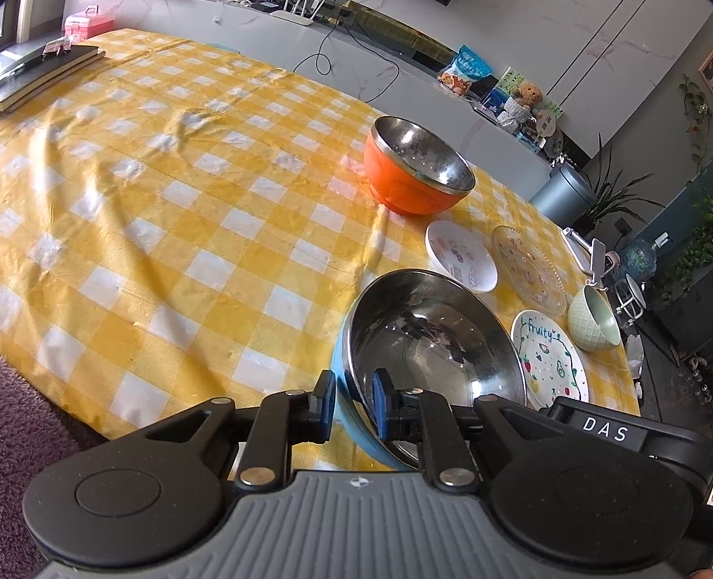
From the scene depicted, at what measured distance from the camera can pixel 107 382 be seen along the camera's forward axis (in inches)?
5.77

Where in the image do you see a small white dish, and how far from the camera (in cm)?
[461, 262], 34.9 cm

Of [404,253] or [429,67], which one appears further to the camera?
[429,67]

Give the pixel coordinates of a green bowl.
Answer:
(593, 319)

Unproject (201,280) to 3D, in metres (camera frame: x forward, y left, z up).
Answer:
(0.212, 0.104, 0.006)

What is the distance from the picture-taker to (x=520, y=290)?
371 mm

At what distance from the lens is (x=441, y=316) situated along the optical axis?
0.203m

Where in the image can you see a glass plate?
(528, 268)

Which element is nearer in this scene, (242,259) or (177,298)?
(177,298)

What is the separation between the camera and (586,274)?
542 millimetres

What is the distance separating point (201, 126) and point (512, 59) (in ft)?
5.332

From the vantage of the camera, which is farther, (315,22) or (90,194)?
(315,22)

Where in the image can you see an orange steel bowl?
(415, 171)

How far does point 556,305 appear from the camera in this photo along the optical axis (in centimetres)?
38.9

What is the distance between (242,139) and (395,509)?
0.355 meters

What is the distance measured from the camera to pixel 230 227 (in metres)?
0.248

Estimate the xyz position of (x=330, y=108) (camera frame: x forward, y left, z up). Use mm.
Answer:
(445, 39, 263)

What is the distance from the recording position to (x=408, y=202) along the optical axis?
1.044 feet

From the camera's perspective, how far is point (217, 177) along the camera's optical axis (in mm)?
272

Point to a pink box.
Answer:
(85, 23)

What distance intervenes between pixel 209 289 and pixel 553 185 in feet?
5.244

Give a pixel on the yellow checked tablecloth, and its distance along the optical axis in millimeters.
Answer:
[174,220], 227 millimeters

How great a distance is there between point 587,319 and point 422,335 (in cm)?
27.9
